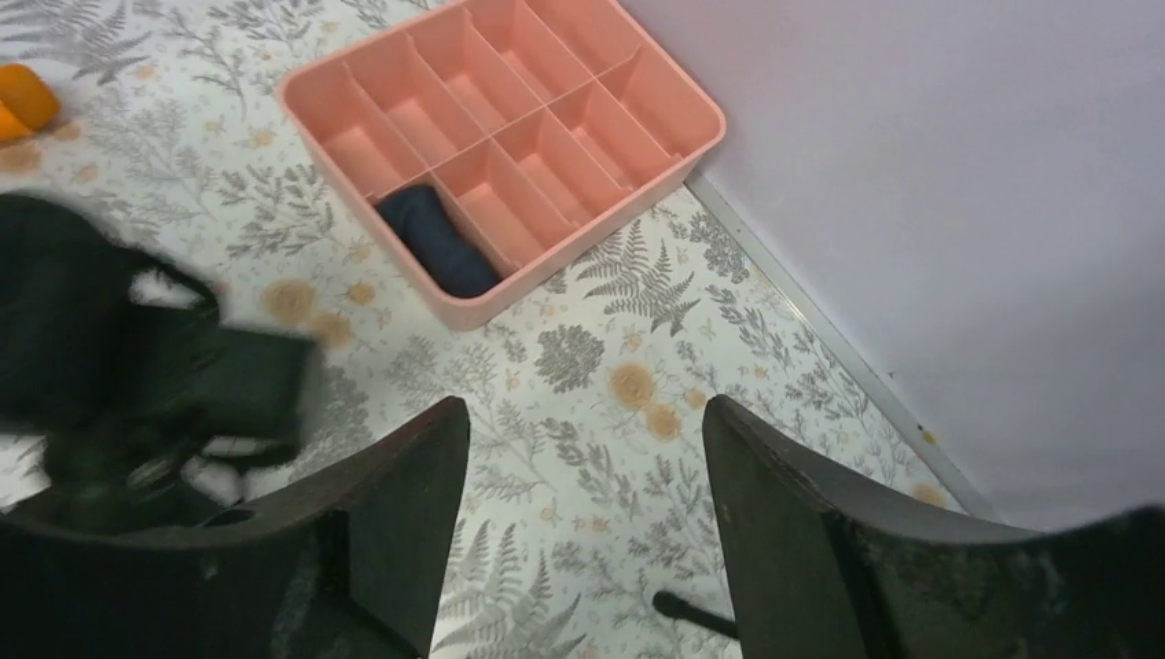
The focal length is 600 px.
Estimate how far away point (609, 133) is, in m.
0.556
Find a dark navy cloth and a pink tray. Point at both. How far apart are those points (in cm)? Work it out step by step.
Dark navy cloth: pixel (410, 209), depth ≈ 45.2 cm
Pink tray: pixel (515, 102), depth ≈ 53.7 cm
Offset in the image plane ≈ 13.5 cm
Depth offset = 53.7 - 45.2 = 8.5 cm
Total distance = √(offset in the image plane² + depth offset²) = √(13.5² + 8.5²) = 16.0 cm
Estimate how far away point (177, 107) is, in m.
0.508
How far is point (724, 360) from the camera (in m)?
0.540
